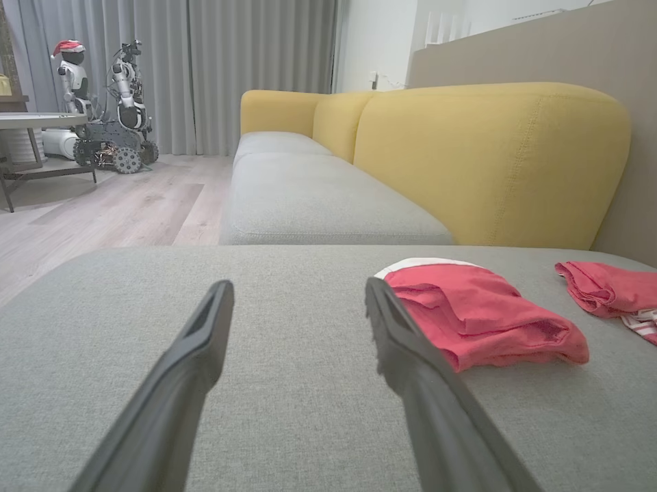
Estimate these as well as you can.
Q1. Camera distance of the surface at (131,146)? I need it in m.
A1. About 2.62 metres

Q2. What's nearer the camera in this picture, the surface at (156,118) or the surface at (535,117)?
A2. The surface at (535,117)

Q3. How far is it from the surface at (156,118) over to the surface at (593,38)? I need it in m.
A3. About 3.54 metres

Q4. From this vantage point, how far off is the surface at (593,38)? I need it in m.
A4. About 0.90 metres

